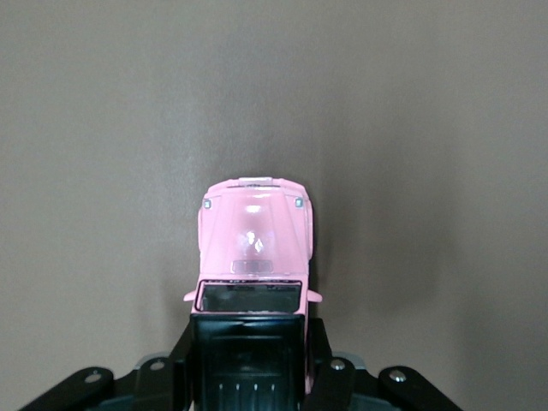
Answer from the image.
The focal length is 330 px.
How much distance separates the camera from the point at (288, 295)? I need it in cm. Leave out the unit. 13.1
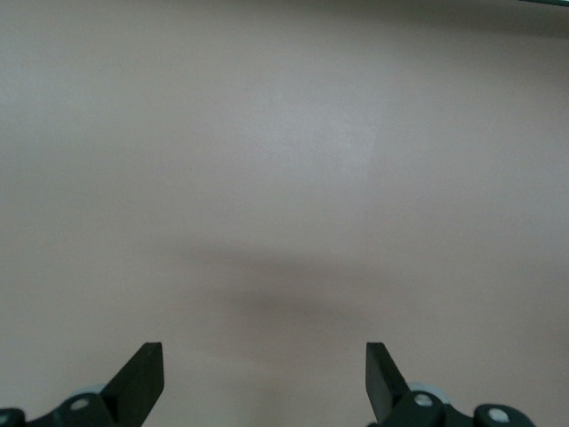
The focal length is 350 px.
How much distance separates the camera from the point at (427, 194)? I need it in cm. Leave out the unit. 60.1
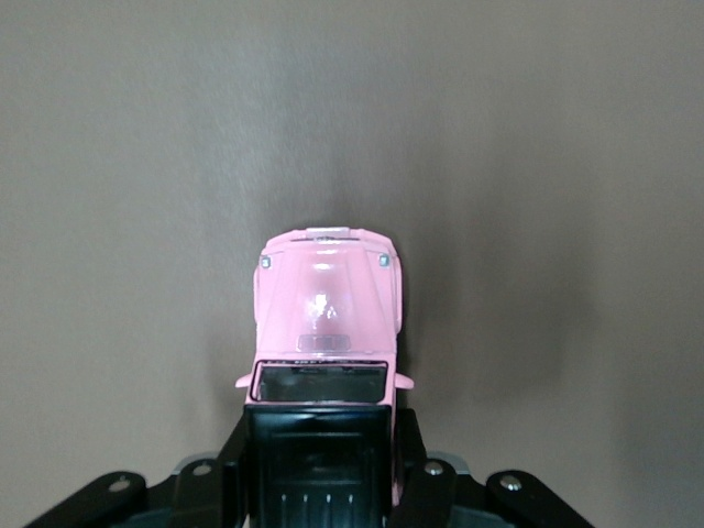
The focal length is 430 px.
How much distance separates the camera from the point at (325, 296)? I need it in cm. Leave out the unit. 14.2
